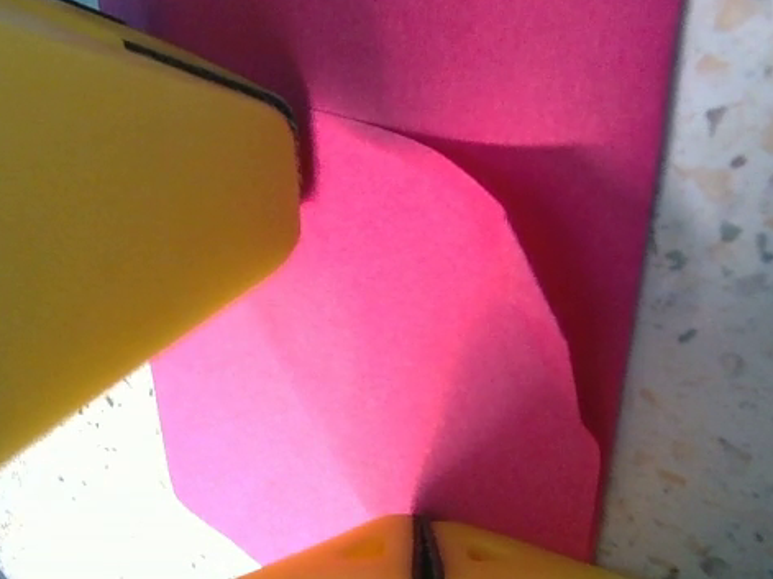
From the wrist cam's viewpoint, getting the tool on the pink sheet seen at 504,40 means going up.
